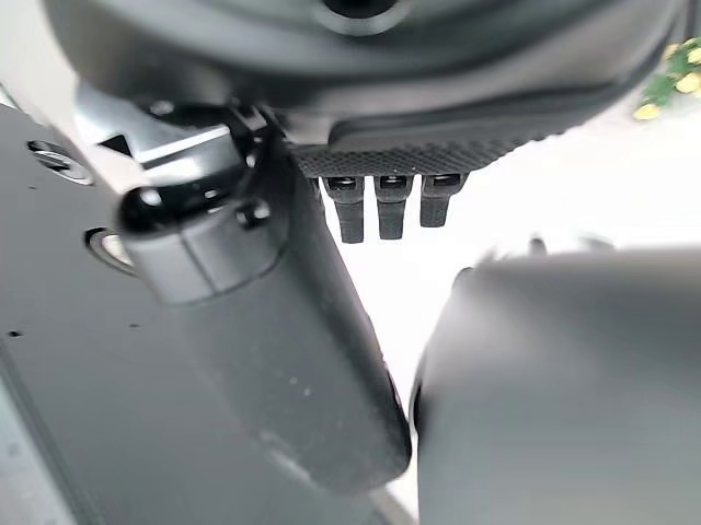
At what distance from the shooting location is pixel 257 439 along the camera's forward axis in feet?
0.231

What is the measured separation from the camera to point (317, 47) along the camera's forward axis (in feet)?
0.140

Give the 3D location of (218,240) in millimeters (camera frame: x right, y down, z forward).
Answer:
(-20, -4, 51)

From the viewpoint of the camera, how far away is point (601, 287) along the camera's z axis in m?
0.089

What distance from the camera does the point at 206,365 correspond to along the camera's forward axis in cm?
6.1

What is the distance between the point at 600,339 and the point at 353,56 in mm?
61

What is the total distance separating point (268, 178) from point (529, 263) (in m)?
0.086

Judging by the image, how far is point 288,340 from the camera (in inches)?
2.45

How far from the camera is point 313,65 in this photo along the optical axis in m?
0.044

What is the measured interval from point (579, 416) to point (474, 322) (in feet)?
0.164

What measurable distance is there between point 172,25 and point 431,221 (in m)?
0.137

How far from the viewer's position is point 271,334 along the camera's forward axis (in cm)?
6.0

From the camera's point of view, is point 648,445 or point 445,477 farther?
point 445,477

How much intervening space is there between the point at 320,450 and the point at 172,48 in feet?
0.258

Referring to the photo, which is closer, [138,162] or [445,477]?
[138,162]

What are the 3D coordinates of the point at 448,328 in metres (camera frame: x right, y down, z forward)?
(0.033, 0.020, 0.110)

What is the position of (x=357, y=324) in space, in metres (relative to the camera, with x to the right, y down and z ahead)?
(0.002, 0.012, 0.072)

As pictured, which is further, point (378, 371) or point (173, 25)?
point (378, 371)

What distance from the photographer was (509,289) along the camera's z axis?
0.337ft

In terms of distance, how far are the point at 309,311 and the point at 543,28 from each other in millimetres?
53

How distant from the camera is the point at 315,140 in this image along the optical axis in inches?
2.43
